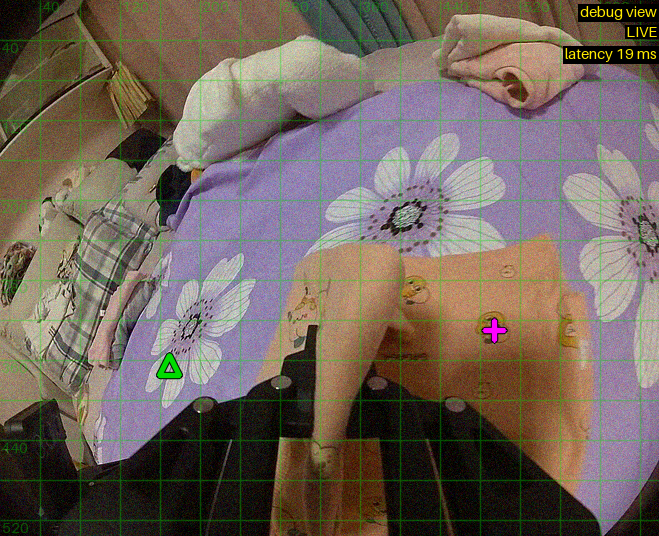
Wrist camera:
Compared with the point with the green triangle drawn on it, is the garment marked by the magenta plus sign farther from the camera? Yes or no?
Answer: no
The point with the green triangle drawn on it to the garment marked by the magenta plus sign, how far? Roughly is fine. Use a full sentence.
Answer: distance from the point with the green triangle drawn on it to the garment marked by the magenta plus sign is roughly 0.41 meters
